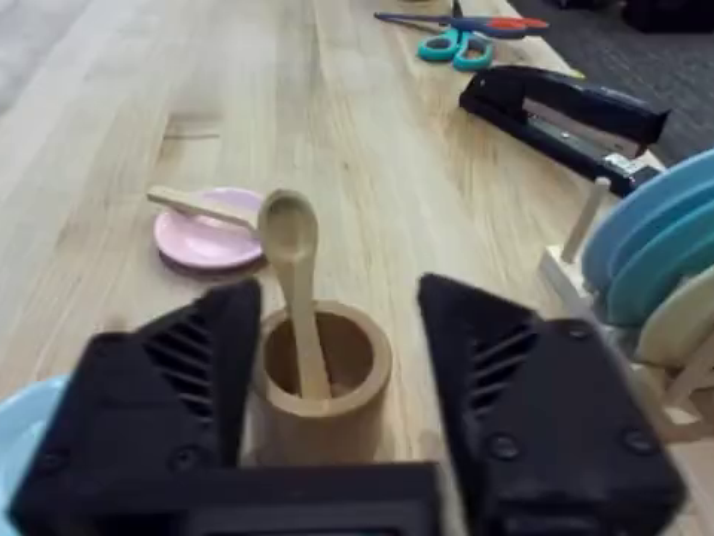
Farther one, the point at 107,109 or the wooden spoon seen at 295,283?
The point at 107,109.

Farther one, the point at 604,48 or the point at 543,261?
The point at 604,48.

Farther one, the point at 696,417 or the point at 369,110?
The point at 369,110.

